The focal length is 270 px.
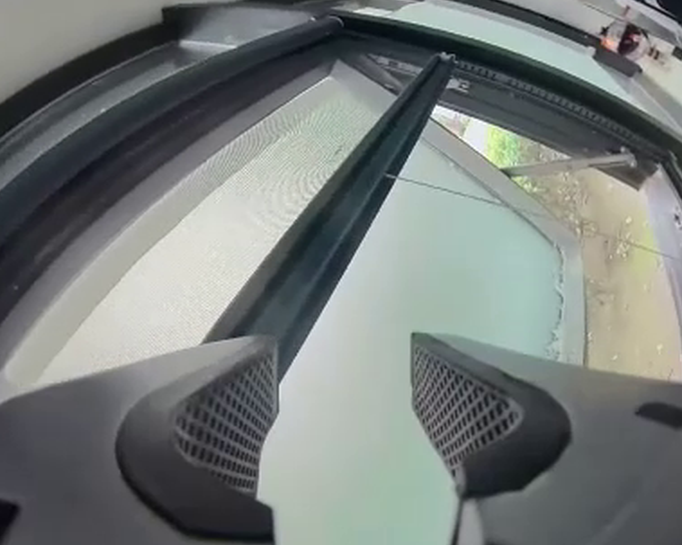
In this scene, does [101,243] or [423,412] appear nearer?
[423,412]

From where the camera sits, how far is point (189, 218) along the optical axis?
0.327 metres

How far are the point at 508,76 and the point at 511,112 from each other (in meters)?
0.080

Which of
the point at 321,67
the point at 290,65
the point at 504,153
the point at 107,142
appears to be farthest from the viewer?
the point at 504,153

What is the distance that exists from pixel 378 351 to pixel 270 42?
48.9cm

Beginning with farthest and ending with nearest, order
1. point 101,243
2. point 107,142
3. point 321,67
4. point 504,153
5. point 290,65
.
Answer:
1. point 504,153
2. point 321,67
3. point 290,65
4. point 101,243
5. point 107,142

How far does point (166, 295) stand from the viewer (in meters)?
0.295

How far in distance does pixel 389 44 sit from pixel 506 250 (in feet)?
1.639

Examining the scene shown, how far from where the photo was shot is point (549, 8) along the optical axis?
1.317m

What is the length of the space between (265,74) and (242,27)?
0.454m

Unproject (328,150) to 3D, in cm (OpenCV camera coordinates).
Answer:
(-2.3, -21.2, 44.0)

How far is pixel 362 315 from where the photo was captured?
14.54 inches

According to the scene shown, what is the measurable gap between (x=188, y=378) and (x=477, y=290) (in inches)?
18.45

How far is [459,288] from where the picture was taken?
43.9 cm

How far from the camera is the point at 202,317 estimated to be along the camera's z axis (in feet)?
0.994

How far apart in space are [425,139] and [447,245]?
266mm

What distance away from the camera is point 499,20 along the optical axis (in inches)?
44.99

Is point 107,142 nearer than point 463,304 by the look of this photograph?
Yes

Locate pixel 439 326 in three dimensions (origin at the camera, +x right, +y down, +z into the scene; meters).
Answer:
(0.147, 0.085, 0.404)

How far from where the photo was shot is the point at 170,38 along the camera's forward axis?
646 millimetres

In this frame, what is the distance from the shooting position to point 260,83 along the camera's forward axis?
1.074ft

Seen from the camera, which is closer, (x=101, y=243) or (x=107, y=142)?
(x=107, y=142)

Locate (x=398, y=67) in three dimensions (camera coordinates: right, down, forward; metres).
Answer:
(0.122, -0.424, 0.455)
